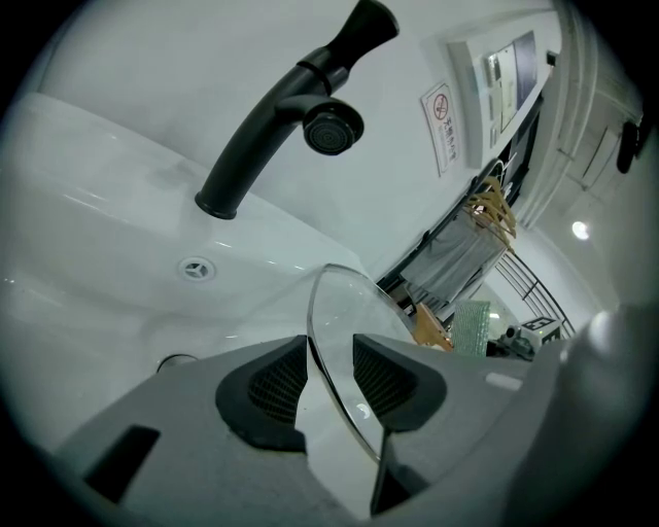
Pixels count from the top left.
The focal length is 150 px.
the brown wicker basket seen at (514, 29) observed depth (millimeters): not in frame
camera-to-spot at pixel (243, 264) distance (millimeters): 144
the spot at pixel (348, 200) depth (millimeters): 322
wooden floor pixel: not found
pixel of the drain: (196, 271)
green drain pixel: not in view
